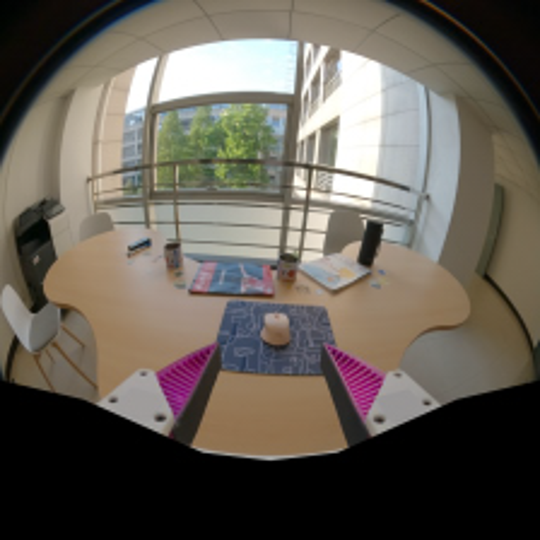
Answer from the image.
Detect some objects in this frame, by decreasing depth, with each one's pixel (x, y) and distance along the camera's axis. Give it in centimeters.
1. white chair: [343, 227], 160.3 cm
2. black bottle: [372, 237], 86.1 cm
3. white magazine: [333, 271], 83.2 cm
4. printed mug: [172, 254], 74.4 cm
5. red and blue magazine: [210, 278], 73.0 cm
6. printed mug: [288, 263], 72.3 cm
7. dark blue patterned placemat: [237, 336], 51.6 cm

